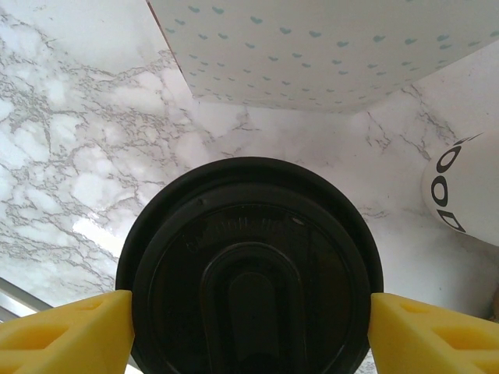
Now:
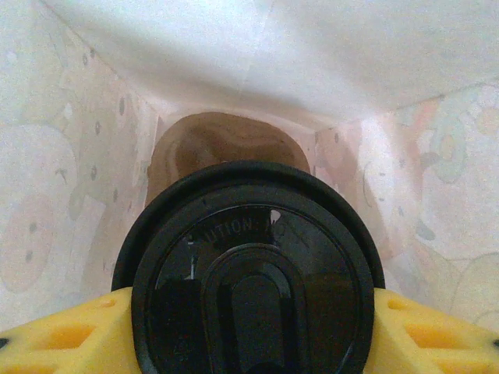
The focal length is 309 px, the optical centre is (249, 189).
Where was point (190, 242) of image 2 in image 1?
moved
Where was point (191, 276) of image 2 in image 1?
moved
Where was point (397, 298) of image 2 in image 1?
moved
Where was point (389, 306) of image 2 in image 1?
moved
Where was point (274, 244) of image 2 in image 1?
moved
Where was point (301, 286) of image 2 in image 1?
moved
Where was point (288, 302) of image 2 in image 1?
moved
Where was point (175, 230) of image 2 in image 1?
moved
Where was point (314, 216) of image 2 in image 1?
moved
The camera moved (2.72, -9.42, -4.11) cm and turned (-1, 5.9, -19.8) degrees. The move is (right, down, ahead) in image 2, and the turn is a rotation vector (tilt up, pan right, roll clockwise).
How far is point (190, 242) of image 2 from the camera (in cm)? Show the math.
In image 1: it moved, so can't triangulate
Depth ≈ 7.8 cm
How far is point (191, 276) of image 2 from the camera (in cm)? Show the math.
In image 1: it moved, so can't triangulate
Depth ≈ 7.8 cm
